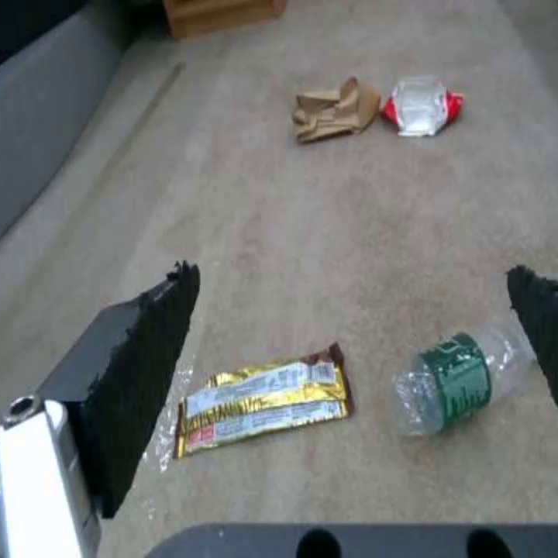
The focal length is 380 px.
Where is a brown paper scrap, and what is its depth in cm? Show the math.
Pixel: (335, 110)
Endpoints: (291, 118), (381, 99)
Size in pixels = √((381 - 291)² + (118 - 99)²) = 92 px
Actual size ≈ 18.2 cm
Distance = focal length · actual size / size in pixels = 380 · 18.2 / 92 = 75.2 cm
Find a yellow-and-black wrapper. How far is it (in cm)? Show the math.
Pixel: (265, 407)
Endpoints: (178, 420), (346, 379)
Size in pixels = √((346 - 178)² + (420 - 379)²) = 173 px
Actual size ≈ 20.0 cm
Distance = focal length · actual size / size in pixels = 380 · 20.0 / 173 = 43.9 cm
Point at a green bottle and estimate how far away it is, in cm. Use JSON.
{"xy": [455, 380], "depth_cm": 34.6}
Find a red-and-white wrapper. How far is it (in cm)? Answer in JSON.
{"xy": [422, 106], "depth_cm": 70.1}
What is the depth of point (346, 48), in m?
1.02
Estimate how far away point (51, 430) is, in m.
0.07
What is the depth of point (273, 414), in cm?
42.0
